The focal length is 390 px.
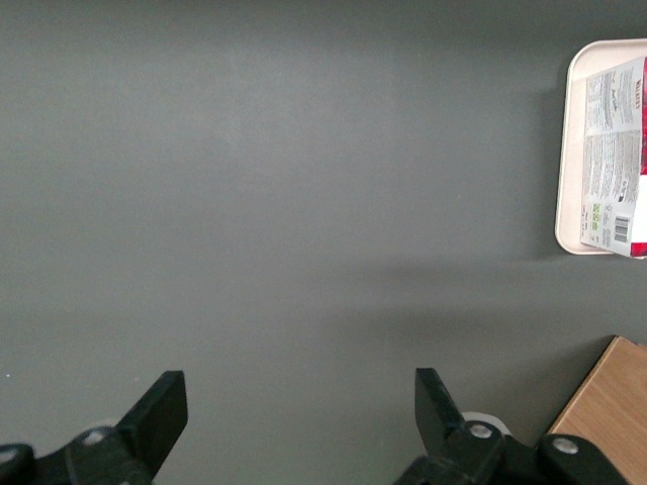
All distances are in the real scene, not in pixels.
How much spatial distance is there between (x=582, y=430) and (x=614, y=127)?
0.39 metres

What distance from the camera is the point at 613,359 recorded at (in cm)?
53.6

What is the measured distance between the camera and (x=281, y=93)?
50.9 cm

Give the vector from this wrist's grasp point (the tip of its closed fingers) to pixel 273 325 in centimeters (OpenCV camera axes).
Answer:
(-6.5, 6.1, 40.6)

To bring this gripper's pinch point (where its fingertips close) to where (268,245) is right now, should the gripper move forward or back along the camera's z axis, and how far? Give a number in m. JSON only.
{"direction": "forward", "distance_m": 0.384}

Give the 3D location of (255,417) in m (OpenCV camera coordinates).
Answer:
(-0.109, 0.261, 0.600)

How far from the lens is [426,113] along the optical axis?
19.92 inches

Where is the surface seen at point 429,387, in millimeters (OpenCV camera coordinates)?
(34, 46, 130)

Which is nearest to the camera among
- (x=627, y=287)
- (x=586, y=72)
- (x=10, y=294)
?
(x=586, y=72)

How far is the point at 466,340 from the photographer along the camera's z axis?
1.844 ft

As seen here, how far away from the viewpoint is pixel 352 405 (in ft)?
1.93

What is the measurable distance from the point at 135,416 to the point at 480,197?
0.50m

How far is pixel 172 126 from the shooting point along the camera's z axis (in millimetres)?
523

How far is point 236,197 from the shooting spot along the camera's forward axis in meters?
0.54

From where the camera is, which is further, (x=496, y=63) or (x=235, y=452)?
(x=235, y=452)

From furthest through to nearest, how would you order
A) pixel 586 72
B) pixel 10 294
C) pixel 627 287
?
pixel 10 294 → pixel 627 287 → pixel 586 72

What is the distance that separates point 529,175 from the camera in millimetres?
516

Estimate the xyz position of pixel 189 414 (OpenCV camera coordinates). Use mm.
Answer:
(-212, 259, 604)

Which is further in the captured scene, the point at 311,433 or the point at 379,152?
the point at 311,433

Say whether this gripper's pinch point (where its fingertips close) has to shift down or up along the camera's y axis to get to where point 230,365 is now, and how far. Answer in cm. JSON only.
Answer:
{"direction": "down", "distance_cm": 12.3}

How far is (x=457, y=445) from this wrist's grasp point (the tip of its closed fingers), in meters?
0.08

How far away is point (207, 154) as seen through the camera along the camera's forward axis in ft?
1.73

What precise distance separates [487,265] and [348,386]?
26.7 centimetres

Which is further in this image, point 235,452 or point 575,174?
point 235,452

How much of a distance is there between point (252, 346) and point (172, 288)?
14.3cm

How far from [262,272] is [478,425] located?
0.47 metres

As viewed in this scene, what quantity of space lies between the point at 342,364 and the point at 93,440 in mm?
497
